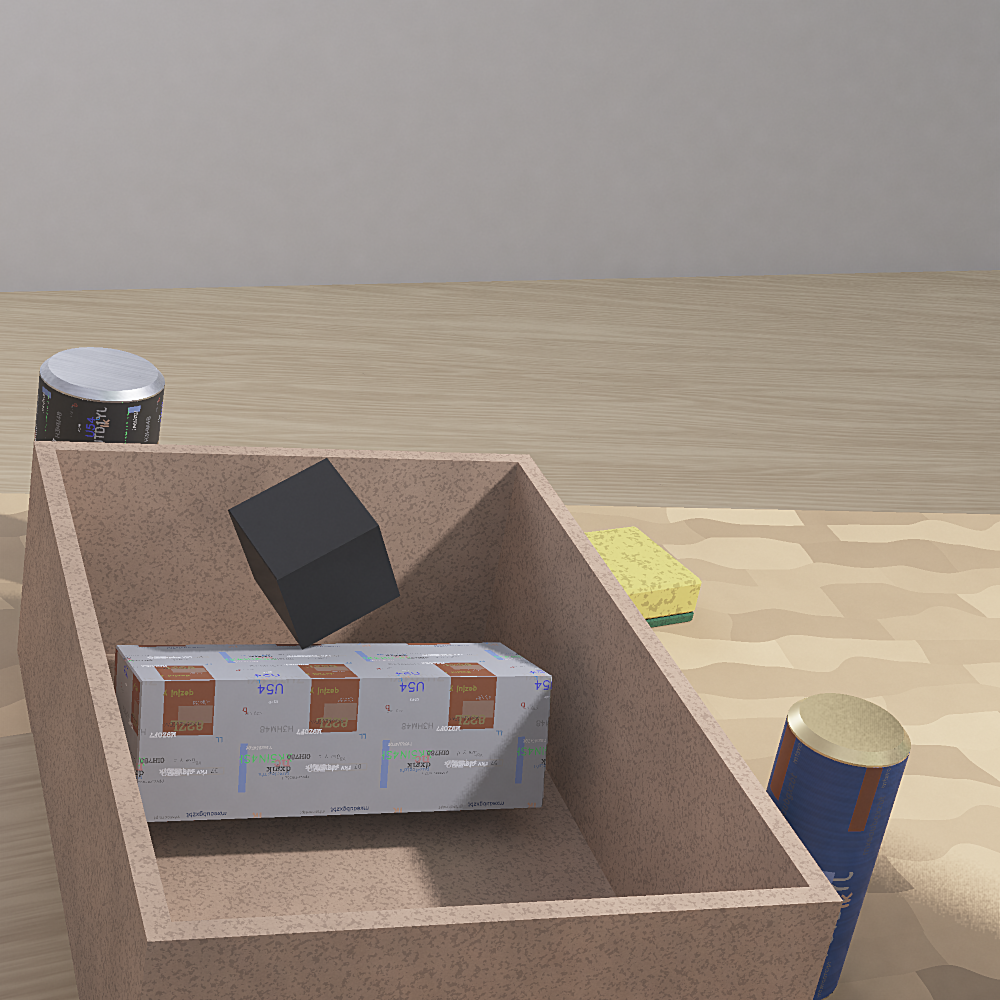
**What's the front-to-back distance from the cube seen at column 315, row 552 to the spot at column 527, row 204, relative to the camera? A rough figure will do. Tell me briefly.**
277 centimeters more distance.

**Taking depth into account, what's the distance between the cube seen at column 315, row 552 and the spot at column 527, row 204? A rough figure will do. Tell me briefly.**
About 283 centimeters apart.

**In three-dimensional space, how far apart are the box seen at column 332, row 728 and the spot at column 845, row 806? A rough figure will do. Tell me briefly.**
23 centimeters or so.

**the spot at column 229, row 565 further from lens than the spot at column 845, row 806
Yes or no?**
Yes

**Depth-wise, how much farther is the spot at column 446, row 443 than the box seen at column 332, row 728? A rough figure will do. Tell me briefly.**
About 212 centimeters further away.

